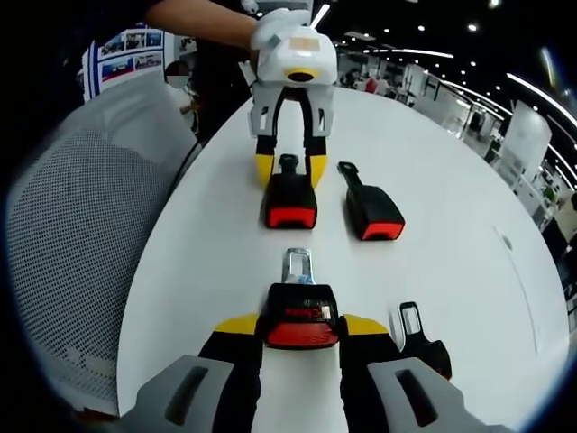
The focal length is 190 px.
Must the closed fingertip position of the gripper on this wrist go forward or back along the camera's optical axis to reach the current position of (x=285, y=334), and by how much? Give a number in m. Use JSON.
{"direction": "back", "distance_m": 0.025}

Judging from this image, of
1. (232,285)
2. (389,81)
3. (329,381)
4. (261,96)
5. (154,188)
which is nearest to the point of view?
(329,381)

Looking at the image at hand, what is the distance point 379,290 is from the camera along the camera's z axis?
156 millimetres

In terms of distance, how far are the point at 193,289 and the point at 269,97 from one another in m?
0.206

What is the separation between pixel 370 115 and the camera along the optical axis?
590 mm

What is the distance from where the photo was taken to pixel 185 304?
134mm

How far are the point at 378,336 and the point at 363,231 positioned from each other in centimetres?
11.9

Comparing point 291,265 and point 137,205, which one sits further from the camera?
point 137,205

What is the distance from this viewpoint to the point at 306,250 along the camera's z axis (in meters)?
0.179

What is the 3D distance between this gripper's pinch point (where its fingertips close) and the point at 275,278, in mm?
43

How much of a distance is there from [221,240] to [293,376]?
14.1 centimetres

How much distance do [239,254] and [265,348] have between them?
0.290 ft

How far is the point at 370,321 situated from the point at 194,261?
0.157 metres

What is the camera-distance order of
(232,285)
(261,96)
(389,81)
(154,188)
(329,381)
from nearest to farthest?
(329,381) < (232,285) < (261,96) < (154,188) < (389,81)

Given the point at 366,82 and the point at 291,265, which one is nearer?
the point at 291,265

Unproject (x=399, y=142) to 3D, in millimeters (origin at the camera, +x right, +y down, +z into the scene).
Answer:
(278, -215, 420)

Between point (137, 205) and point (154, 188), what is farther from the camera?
point (154, 188)

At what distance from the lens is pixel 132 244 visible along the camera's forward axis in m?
0.168

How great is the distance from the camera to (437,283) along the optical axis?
159 mm

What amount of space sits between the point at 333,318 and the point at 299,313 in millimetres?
21

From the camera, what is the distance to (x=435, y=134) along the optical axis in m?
0.612

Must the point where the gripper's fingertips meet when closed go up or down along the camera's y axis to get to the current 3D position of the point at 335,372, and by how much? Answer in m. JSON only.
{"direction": "down", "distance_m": 0.047}

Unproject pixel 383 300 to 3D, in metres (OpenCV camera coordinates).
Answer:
(0.079, 0.068, 0.149)

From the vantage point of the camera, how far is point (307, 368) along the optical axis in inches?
4.34

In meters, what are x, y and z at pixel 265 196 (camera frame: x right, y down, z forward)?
(-0.036, -0.034, 0.230)

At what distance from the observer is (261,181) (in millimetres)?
250

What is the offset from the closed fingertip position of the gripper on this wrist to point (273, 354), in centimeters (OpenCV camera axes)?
(-2.0, 3.4, -0.9)
